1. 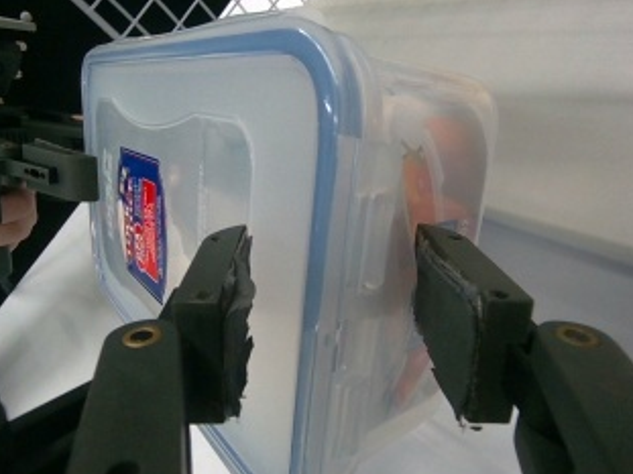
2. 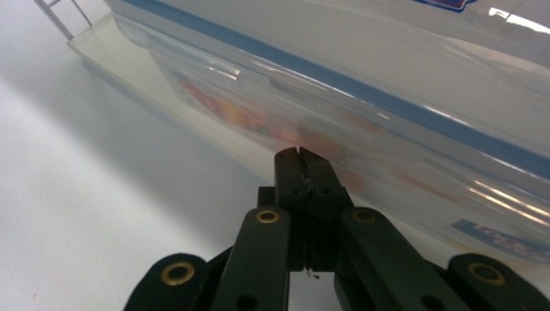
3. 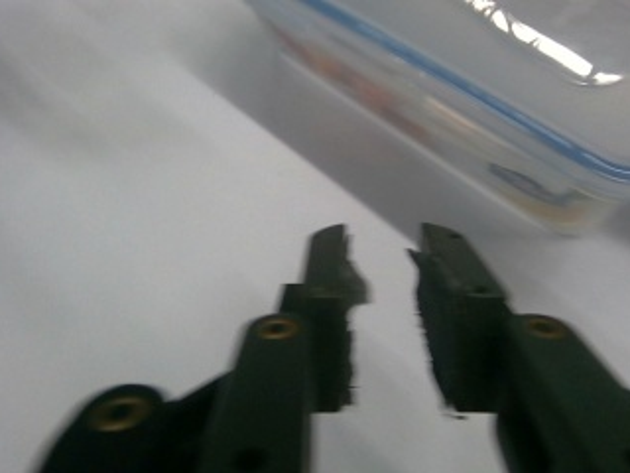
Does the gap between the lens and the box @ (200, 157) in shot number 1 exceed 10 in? no
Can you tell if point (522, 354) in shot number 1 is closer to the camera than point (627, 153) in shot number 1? yes
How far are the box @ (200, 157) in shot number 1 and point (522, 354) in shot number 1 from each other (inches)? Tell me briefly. Just about 4.0 in.
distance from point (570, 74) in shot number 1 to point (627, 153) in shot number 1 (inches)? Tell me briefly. ~2.1 in
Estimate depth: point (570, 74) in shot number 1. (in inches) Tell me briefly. Looks like 8.2 in.
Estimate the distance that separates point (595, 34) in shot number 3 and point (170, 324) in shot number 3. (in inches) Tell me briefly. Looks like 9.2 in.
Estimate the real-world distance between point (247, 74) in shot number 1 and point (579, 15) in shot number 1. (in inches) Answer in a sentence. My estimate is 8.0 in.
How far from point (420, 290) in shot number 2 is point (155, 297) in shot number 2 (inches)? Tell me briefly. Around 1.9 in, point to point.
